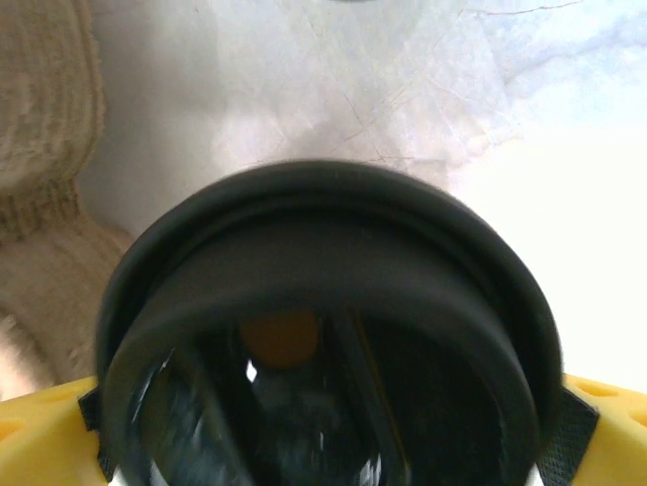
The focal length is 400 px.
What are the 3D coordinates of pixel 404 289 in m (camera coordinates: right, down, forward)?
(0.011, 0.006, 0.053)

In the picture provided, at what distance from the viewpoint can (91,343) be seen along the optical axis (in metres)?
0.117

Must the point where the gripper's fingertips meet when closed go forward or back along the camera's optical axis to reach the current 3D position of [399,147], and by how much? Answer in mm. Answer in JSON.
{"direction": "forward", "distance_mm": 71}

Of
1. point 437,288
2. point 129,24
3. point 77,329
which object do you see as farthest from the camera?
point 129,24

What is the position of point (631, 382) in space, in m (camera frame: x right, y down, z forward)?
(0.152, 0.067, 0.192)

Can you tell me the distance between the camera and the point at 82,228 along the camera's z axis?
135 mm

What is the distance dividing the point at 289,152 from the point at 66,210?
0.085 meters

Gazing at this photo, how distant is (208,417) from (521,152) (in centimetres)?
15.4

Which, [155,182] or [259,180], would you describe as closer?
[259,180]

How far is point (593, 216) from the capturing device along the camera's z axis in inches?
6.58

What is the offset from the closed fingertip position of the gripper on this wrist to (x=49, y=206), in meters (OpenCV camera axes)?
(-0.087, -0.047, 0.031)

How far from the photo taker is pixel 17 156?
100 millimetres

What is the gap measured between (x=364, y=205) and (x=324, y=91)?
0.111 meters

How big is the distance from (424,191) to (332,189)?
1.4 centimetres

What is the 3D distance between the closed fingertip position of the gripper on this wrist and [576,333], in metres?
0.152

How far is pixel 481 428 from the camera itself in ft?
0.201

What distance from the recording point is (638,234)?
0.552ft

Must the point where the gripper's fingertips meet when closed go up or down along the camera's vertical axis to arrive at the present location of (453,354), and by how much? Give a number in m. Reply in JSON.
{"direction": "up", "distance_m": 0.019}

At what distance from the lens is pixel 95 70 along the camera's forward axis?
0.401 ft

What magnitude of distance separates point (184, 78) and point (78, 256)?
83mm

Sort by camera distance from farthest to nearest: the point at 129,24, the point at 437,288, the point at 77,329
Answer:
the point at 129,24 > the point at 77,329 > the point at 437,288

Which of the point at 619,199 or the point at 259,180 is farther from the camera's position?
the point at 619,199

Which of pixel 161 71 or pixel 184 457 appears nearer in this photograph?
pixel 184 457

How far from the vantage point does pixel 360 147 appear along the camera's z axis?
0.542 ft

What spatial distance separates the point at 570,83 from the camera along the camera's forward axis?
0.497ft

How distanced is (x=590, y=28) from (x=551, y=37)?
0.014 meters

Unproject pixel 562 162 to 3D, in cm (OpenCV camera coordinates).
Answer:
(10.0, -3.3, 16.1)
